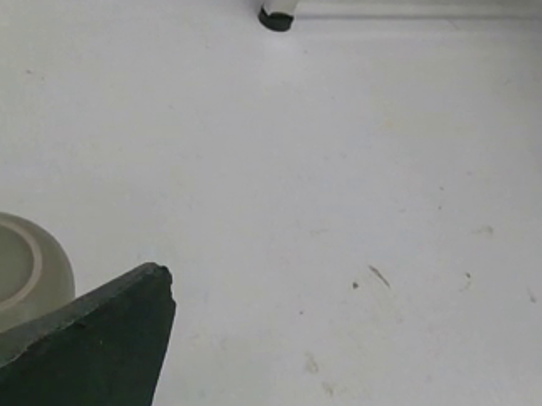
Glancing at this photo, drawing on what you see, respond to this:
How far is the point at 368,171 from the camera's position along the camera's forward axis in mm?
396

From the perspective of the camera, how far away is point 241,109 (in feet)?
1.307

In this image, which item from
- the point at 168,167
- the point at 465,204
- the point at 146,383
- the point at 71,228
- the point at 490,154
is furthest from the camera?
the point at 490,154

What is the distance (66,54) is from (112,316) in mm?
299

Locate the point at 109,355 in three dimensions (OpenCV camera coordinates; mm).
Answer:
(-28, 26, 119)

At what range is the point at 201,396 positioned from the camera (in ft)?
0.950

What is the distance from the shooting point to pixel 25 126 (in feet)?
1.151

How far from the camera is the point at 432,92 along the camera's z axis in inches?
17.98

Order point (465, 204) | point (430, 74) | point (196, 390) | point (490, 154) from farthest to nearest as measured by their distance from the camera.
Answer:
1. point (430, 74)
2. point (490, 154)
3. point (465, 204)
4. point (196, 390)

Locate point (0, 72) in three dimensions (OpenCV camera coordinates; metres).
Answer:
(-0.140, -0.069, 0.368)

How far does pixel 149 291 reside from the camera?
0.139 meters

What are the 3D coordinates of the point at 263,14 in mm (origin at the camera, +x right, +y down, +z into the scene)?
(-4, -128, 448)

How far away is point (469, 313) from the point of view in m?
0.350

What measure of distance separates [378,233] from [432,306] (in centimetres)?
5.2

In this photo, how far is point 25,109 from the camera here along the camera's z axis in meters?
0.357

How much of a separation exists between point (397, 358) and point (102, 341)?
9.16 inches

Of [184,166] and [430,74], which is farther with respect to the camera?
[430,74]

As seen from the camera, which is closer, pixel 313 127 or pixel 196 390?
pixel 196 390

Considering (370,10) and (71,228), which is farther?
(370,10)

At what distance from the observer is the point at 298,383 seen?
30.3 cm

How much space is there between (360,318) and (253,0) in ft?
0.807

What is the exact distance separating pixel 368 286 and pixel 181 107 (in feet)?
0.486

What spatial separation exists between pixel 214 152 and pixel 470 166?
0.170 m
